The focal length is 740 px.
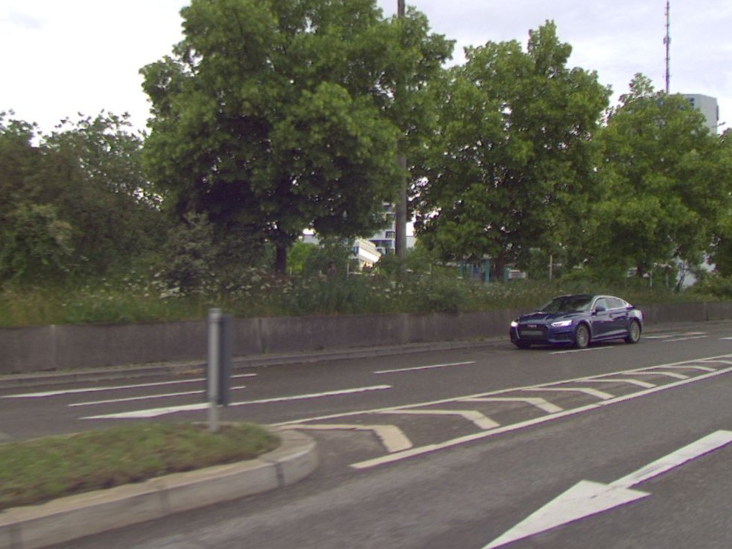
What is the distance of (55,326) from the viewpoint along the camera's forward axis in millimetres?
13298

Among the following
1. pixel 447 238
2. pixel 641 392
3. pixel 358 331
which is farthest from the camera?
pixel 447 238

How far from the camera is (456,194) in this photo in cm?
2572

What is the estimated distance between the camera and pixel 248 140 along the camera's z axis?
59.2 feet

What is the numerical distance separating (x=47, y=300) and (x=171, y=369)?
9.43ft

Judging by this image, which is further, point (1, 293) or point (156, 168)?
point (156, 168)

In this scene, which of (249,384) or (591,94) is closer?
(249,384)

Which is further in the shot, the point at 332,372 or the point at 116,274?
the point at 116,274

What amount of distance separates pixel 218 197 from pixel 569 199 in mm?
11993

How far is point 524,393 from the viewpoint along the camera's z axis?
10.3m

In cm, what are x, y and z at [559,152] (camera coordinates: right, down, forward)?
(636, -395, 2598)

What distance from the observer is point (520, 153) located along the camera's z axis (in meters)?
24.5

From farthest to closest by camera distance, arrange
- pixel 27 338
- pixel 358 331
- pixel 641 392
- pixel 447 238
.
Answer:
pixel 447 238, pixel 358 331, pixel 27 338, pixel 641 392

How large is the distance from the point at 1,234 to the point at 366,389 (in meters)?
8.68

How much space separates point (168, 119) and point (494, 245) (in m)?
12.3

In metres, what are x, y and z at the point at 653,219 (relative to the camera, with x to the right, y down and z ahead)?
(10.76, -2.04, 30.13)

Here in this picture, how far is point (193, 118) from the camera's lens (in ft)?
54.9

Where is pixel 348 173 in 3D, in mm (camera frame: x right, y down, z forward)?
(-469, -2385, 18176)

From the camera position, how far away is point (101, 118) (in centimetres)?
2205

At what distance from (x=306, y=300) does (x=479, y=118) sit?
12.3 meters

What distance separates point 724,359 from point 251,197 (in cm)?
1086

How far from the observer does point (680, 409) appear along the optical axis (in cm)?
925

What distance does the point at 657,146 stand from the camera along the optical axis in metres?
34.0
